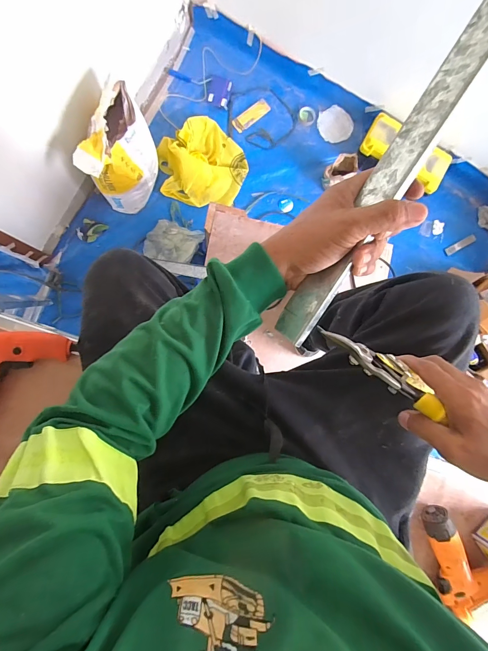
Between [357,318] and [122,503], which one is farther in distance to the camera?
[357,318]

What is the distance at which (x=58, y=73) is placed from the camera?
105.2 centimetres

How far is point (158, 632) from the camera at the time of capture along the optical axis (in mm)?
196

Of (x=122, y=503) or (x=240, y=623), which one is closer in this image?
(x=240, y=623)

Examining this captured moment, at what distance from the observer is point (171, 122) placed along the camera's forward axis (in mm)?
1457

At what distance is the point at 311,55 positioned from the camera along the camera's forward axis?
1.441 metres

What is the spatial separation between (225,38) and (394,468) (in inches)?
70.32

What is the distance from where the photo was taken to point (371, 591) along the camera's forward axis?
0.252 m

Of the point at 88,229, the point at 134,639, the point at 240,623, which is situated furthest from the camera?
the point at 88,229

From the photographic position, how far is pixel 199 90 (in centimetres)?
151.6

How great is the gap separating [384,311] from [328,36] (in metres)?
1.467

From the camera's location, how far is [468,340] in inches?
17.83

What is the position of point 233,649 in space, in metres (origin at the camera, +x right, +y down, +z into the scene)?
(-0.006, 0.197, 0.201)

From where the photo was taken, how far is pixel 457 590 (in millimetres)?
588

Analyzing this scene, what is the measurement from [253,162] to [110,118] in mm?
690

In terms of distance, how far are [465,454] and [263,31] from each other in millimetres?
1766

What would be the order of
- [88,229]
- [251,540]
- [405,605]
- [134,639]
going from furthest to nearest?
[88,229] > [251,540] > [405,605] > [134,639]

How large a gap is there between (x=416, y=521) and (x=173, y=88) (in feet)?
5.981

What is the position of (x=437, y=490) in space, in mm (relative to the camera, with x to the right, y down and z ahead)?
(372, 317, 633)

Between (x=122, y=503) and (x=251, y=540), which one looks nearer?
(x=122, y=503)

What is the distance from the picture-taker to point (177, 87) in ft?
4.966

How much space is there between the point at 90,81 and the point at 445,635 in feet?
4.979

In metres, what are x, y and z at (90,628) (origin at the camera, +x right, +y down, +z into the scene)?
(-0.088, 0.173, 0.188)
